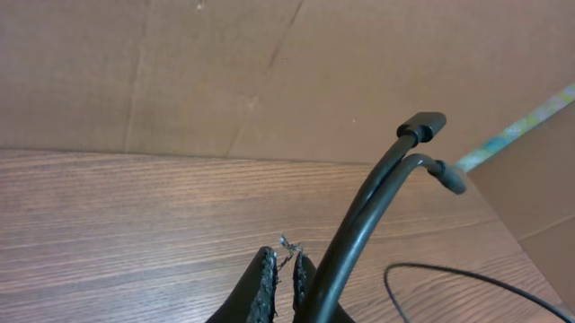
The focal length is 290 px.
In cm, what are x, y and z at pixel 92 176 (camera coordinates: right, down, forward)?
(-23.9, 1.7, 35.3)

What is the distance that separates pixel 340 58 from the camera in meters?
0.380

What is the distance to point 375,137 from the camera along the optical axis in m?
0.569

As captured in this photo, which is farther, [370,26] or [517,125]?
[517,125]

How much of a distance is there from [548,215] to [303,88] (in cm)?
71.3

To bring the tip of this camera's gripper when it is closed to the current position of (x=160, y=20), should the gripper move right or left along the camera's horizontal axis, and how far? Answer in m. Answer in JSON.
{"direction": "left", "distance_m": 0.120}

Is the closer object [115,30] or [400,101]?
[115,30]

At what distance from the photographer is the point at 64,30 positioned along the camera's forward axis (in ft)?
0.838

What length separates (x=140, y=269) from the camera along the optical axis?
0.315 meters

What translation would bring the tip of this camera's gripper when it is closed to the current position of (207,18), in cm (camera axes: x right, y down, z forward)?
(-7.8, -17.6, 19.2)

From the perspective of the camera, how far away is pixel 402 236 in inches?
21.60

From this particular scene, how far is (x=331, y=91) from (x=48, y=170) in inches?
14.54

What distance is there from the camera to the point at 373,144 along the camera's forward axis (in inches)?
23.16

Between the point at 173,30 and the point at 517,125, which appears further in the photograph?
the point at 517,125

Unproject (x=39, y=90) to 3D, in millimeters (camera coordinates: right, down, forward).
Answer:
(-250, -72, 289)

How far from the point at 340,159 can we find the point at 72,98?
1.466 ft

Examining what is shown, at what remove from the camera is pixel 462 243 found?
2.056 feet

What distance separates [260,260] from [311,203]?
0.414 meters

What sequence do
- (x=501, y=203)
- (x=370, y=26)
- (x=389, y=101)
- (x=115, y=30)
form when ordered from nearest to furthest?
(x=115, y=30)
(x=370, y=26)
(x=389, y=101)
(x=501, y=203)

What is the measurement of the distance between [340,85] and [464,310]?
443 mm

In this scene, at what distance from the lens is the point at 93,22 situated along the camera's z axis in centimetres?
25.8

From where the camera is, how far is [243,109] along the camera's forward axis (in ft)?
1.316

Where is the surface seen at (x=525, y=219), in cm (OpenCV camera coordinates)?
(60.4, 14.6, 73.7)

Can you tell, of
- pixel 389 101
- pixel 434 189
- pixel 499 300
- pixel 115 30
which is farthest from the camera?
pixel 434 189

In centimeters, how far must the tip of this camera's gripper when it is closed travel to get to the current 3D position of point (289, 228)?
35.2

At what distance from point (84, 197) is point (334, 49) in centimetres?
34.7

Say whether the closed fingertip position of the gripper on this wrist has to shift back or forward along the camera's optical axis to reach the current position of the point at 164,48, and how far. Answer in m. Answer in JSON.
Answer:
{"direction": "forward", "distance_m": 0.201}
